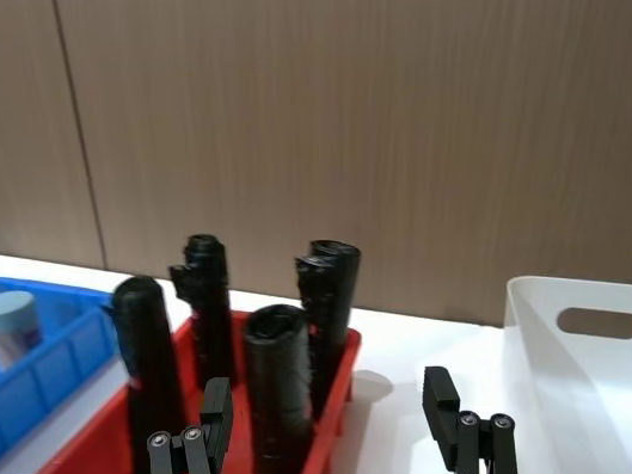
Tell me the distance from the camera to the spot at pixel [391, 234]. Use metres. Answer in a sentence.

From the viewpoint of this photo, the spot at pixel [391, 234] is 0.59 metres away.

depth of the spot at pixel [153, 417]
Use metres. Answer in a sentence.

The estimated depth of the spot at pixel [153, 417] from the camera is 0.36 metres.

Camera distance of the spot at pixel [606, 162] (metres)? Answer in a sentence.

Along the camera's viewing axis, the spot at pixel [606, 162] is 0.49 metres out.

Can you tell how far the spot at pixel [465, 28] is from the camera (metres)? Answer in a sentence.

From the viewpoint of this photo, the spot at pixel [465, 28] is 0.48 metres away.

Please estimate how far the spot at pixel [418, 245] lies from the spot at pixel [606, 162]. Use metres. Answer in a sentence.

Measured point to point, the spot at pixel [418, 245] and the spot at pixel [606, 162] are 0.22 metres apart.

